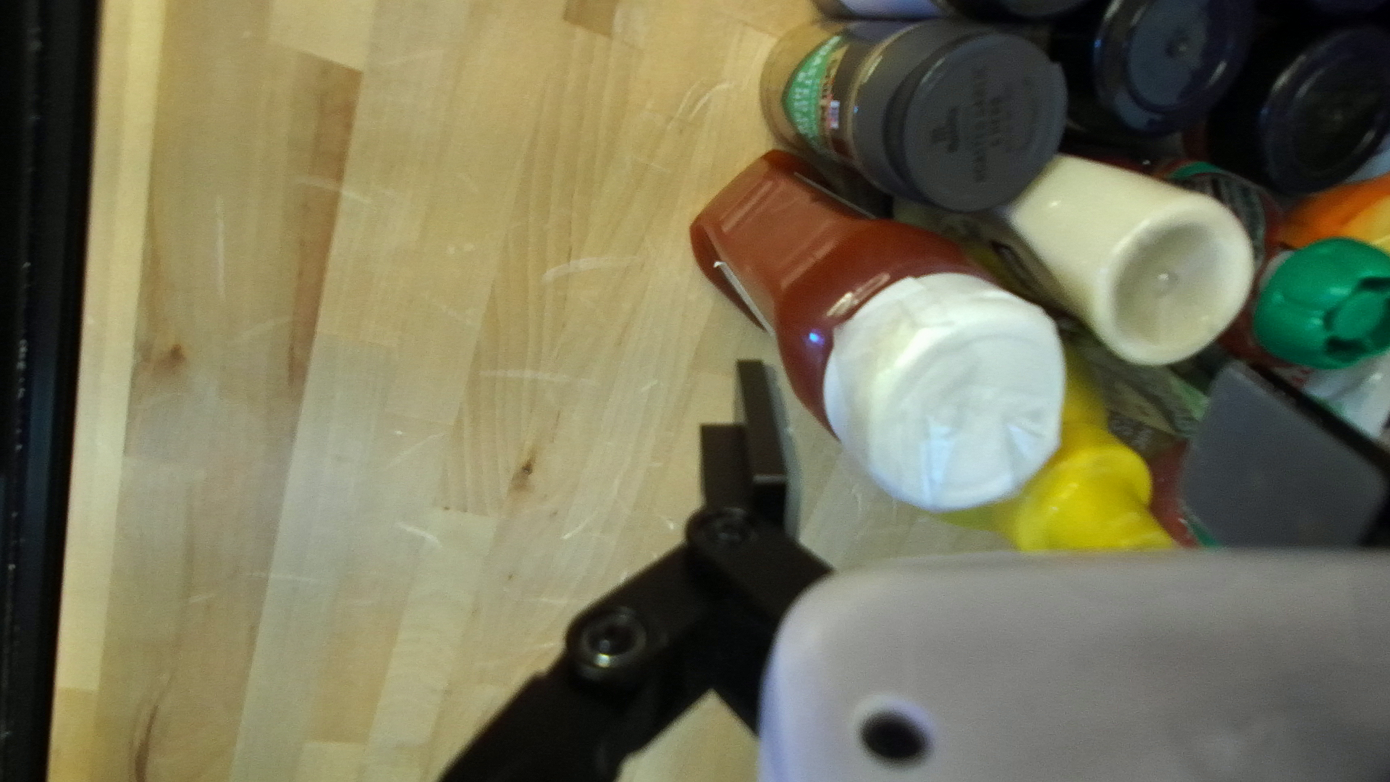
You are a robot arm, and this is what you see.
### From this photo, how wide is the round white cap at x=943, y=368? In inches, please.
The round white cap at x=943, y=368: about 2.1 in.

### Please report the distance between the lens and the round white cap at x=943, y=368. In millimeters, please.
It's roughly 161 mm from the lens.

